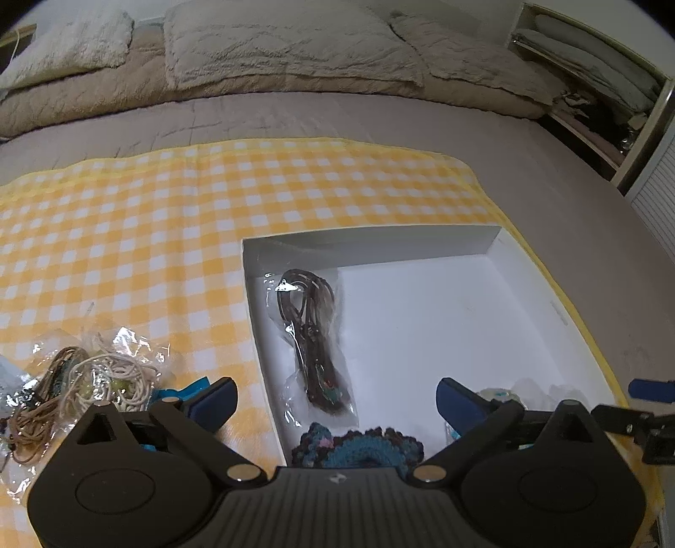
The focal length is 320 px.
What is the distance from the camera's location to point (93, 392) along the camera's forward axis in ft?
0.540

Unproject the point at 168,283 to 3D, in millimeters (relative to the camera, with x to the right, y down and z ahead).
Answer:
(-158, -23, 266)

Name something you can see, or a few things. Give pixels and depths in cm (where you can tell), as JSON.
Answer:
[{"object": "bagged dark cord", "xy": [309, 332]}, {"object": "dark crocheted scrunchie", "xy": [358, 446], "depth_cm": 16.6}, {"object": "yellow checked cloth", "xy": [127, 236], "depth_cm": 28.6}, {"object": "white shallow box", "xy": [371, 243], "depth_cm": 29.9}]

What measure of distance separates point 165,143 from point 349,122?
0.351m

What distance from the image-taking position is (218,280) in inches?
10.97

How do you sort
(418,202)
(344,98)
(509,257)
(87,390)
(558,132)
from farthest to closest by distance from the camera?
1. (558,132)
2. (344,98)
3. (418,202)
4. (509,257)
5. (87,390)

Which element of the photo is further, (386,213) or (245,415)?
(386,213)

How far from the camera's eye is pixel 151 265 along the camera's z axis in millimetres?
273

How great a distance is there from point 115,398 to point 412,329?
0.825 feet

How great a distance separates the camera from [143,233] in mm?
293

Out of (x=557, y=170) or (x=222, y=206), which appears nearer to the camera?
(x=222, y=206)

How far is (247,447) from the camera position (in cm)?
19.8

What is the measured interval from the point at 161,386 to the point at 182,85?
64.4cm

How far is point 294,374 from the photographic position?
0.774 feet

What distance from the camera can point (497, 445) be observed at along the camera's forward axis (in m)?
0.071

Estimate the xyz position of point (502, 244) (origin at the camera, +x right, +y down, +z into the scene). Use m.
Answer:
(0.209, -0.079, 0.351)

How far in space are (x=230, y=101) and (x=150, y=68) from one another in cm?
22.8

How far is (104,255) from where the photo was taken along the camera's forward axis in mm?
266
